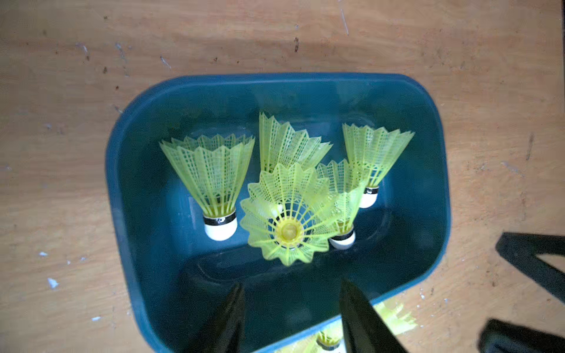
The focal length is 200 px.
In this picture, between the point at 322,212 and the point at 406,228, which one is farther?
the point at 406,228

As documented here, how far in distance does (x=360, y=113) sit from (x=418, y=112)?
5.3 centimetres

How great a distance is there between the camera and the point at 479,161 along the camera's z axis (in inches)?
11.73

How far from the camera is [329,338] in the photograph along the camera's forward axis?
0.613ft

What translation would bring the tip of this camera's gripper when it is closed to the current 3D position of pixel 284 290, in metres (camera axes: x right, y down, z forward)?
(-0.002, 0.043, 0.080)

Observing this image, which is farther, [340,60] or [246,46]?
[340,60]

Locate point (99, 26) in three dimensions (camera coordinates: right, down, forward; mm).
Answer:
(-141, -107, 149)

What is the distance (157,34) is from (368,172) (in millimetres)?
210

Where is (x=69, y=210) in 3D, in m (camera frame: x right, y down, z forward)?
(-0.161, 0.023, 0.146)

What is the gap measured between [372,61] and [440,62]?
116mm

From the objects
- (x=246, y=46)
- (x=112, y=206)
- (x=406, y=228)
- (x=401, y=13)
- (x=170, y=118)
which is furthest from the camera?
(x=401, y=13)

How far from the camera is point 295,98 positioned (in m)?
0.15

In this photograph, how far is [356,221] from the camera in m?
0.22

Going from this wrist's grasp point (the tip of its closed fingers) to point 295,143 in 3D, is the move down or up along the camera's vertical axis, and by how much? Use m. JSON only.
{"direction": "up", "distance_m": 0.076}

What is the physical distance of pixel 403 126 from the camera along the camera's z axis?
0.19 meters

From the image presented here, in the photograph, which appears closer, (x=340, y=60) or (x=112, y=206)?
(x=112, y=206)

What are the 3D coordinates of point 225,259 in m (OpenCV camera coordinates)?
(-0.055, 0.069, 0.178)

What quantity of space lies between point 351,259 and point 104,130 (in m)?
0.24

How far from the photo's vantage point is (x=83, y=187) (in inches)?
5.82

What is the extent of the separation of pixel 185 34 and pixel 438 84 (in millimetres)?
306

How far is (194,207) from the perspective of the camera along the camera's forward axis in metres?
0.17

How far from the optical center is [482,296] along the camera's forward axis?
30.7 centimetres

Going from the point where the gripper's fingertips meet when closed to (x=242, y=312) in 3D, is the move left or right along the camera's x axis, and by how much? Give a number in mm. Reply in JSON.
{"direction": "left", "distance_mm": 22}

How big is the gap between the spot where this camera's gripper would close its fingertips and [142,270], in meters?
0.08

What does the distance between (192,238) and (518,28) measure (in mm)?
564

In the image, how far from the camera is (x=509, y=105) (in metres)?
0.32

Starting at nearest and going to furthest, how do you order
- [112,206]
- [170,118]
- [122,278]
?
[112,206]
[170,118]
[122,278]
